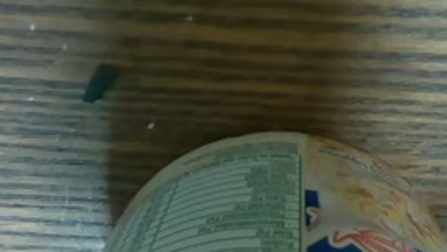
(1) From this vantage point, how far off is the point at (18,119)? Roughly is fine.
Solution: roughly 11 centimeters
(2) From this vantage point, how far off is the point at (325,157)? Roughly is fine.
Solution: roughly 9 centimeters
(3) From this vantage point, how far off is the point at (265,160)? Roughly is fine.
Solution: roughly 9 centimeters
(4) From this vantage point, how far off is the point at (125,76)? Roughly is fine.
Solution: roughly 10 centimeters
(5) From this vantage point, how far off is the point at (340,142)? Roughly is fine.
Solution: roughly 10 centimeters
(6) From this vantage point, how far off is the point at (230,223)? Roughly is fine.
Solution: roughly 7 centimeters
